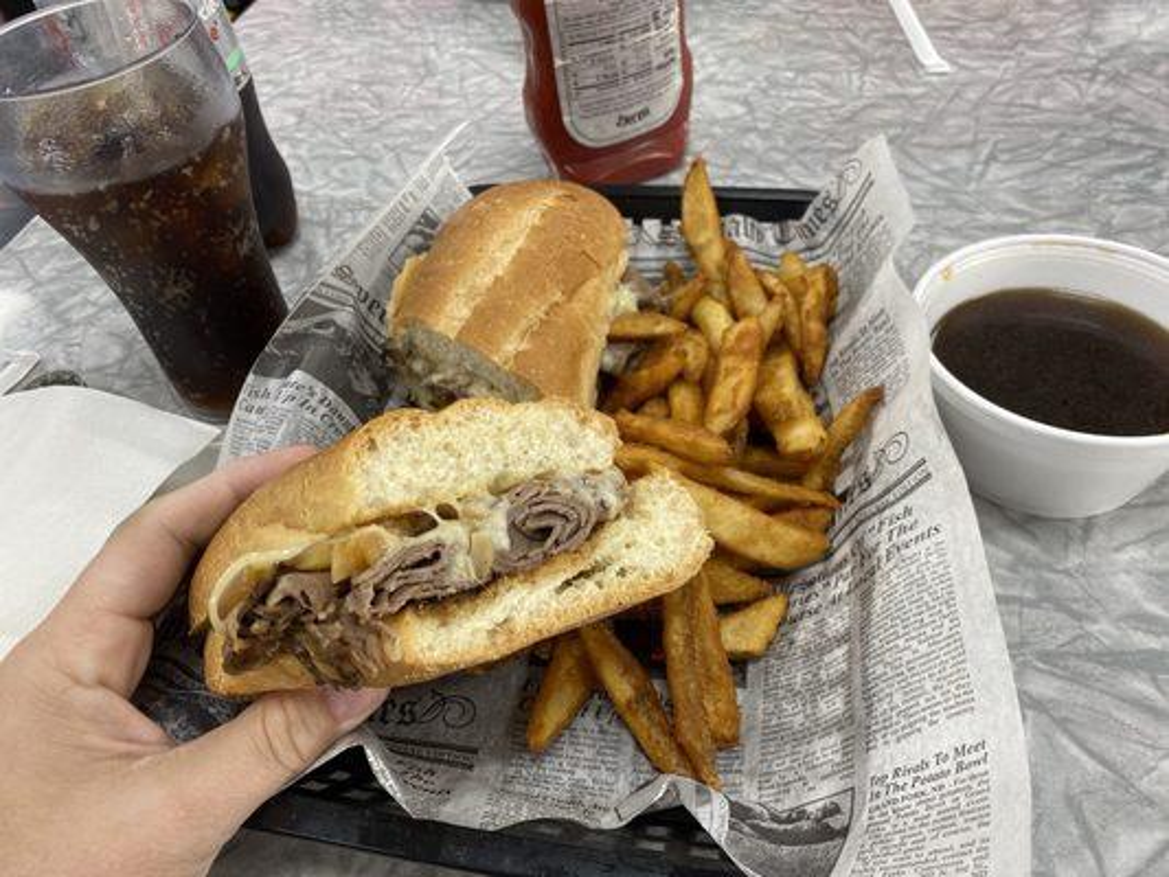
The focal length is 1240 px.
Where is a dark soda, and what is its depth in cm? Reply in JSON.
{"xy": [183, 262], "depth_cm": 41.4}
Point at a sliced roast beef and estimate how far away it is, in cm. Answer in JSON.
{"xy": [413, 577], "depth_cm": 30.4}
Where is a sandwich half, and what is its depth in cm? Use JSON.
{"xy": [435, 549], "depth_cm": 31.0}
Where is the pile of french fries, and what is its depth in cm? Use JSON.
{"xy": [727, 468], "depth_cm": 37.3}
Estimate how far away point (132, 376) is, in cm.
50.3
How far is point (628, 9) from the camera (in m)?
0.47
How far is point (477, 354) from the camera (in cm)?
41.4
